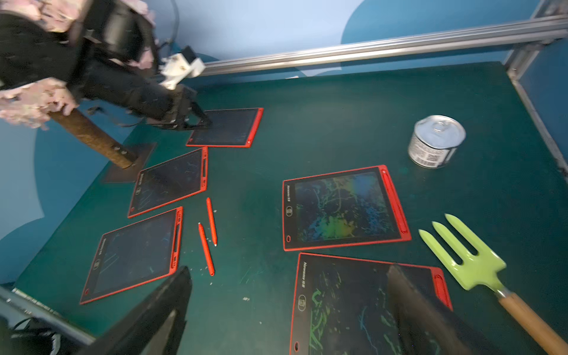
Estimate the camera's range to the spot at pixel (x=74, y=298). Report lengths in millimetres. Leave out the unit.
433
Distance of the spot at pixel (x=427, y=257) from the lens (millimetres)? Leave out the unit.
323
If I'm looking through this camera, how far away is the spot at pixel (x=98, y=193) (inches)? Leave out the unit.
23.6
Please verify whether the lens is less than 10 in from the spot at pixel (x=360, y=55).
No.
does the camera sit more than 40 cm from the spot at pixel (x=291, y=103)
Yes.
